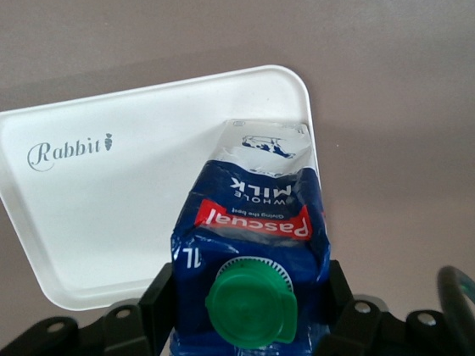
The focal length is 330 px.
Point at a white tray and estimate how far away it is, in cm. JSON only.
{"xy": [111, 220], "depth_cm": 33.1}
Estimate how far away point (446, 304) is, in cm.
10.2
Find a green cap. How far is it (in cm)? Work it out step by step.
Location: (250, 300)
Opposite edges: (205, 303), (296, 303)
Span in pixels = 296 - 205 = 91 px
Actual span ≈ 3.4 cm
Depth = focal length * actual span / span in pixels = 330 * 3.4 / 91 = 12.3 cm
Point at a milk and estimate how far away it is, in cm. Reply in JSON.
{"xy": [255, 213], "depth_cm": 15.2}
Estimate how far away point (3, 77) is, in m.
0.290
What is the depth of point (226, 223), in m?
0.140
